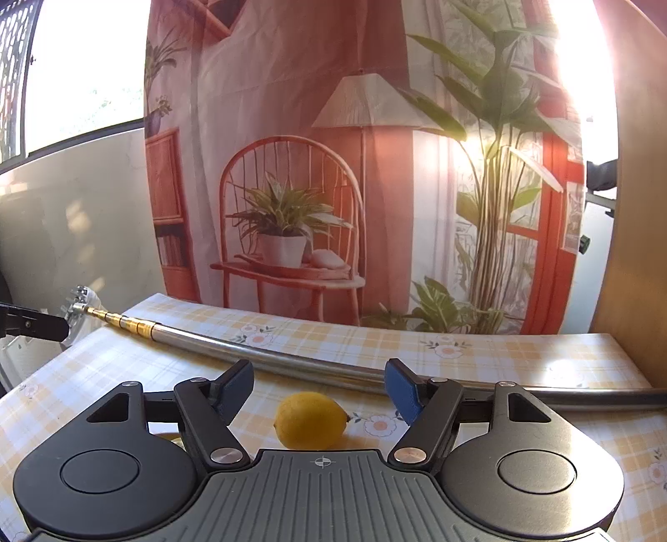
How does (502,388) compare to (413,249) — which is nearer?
(502,388)

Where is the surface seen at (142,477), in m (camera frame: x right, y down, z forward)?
(-0.034, 0.036, 0.045)

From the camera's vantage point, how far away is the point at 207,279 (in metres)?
0.930

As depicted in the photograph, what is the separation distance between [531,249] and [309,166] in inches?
20.72

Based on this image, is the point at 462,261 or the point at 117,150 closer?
the point at 462,261

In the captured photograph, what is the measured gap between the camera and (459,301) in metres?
0.655

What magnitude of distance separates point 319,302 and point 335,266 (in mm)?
110

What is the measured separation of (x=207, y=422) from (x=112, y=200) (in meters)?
1.332

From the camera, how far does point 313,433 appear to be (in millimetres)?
234

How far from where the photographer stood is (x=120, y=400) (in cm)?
7.4

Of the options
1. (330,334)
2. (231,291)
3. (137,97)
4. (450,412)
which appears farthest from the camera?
(137,97)

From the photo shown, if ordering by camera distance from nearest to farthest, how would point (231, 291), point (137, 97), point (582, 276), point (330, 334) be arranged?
point (330, 334)
point (582, 276)
point (231, 291)
point (137, 97)

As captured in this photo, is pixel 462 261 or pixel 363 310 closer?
pixel 462 261

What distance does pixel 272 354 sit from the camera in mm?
357

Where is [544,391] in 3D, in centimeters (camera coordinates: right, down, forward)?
(23.4, 10.4, 25.1)

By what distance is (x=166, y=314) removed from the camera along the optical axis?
0.528 metres

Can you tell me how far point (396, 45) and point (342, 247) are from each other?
488 millimetres

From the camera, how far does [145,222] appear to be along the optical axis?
112.2cm

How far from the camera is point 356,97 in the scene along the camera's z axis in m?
0.568

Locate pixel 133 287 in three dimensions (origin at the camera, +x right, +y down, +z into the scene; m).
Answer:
(-0.817, -0.016, 1.190)

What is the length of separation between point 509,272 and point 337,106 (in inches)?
20.28

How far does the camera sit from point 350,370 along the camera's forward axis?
324mm

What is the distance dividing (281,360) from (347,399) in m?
0.087
